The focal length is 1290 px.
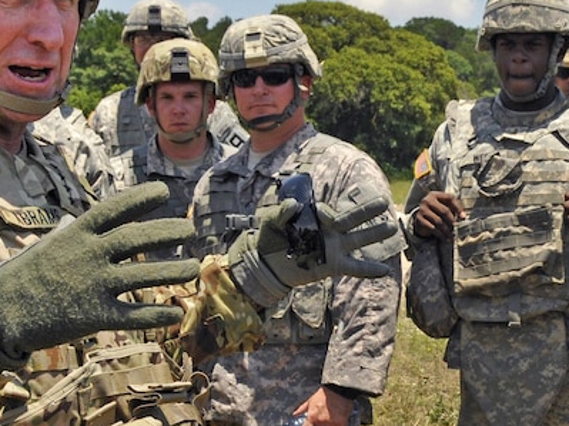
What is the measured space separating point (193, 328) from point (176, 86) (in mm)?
3289

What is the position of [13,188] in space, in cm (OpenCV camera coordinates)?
(-55, -5, 273)

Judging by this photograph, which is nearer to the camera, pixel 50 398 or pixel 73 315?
pixel 73 315

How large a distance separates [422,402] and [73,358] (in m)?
6.52

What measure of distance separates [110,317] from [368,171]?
285cm

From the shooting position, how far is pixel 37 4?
2.72 meters

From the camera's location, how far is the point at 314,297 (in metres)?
4.83

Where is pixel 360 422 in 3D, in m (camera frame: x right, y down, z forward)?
(0.29, 0.80, 4.87)

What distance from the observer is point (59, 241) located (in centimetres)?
216

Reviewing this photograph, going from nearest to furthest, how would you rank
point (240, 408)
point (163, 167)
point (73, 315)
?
point (73, 315) → point (240, 408) → point (163, 167)

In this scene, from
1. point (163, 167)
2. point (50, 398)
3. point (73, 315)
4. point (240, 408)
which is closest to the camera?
point (73, 315)

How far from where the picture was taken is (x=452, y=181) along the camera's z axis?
5.20 metres

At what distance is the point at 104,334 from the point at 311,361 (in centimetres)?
216

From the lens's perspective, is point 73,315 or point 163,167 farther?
point 163,167

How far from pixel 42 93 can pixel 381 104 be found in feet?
119

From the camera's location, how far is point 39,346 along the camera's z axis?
2.15m

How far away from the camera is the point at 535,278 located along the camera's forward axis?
487cm

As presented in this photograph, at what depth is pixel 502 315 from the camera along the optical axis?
16.1 ft

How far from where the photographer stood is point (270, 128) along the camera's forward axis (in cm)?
510

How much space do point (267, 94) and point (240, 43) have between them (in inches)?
8.7

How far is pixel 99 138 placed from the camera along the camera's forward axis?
25.1 feet

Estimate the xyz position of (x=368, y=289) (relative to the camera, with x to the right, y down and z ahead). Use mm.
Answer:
(312, 286, 4776)
